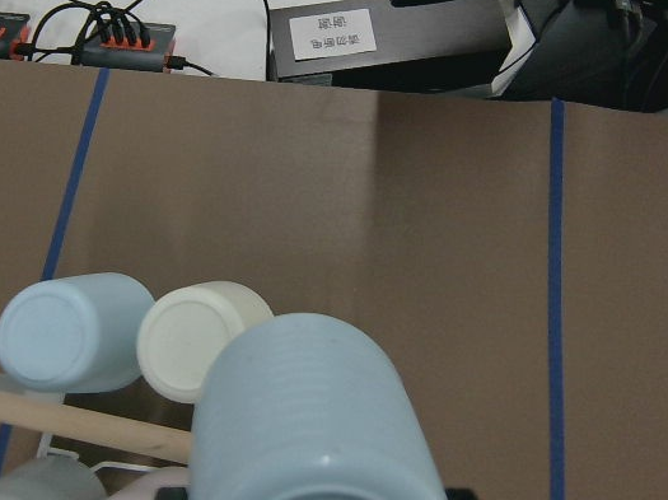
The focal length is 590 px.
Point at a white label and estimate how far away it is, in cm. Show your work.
Position in the image: (334, 34)
Edge pixels: (291, 40), (372, 29)
Size in the image = sqrt((372 - 291)^2 + (40 - 29)^2) = 82 px
Real size ≈ 8.0 cm
Depth = focal length * real size / size in the image = 590 * 8.0 / 82 = 57.6 cm
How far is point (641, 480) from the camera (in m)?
0.403
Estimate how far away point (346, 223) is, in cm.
47.9
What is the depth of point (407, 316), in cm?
45.1
